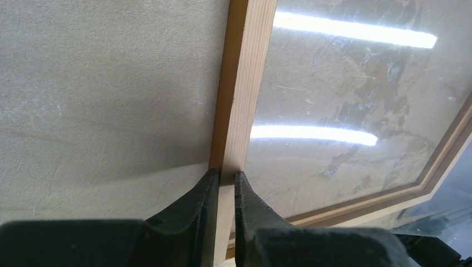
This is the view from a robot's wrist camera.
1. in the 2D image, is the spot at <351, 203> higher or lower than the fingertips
The spot at <351, 203> is lower in the 2D image.
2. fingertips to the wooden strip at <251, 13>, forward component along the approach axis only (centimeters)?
It's 3.9 cm.
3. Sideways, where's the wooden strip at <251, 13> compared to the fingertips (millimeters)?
Looks like 14 mm right.
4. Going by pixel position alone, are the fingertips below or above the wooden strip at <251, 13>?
The fingertips appear below the wooden strip at <251, 13> in the image.
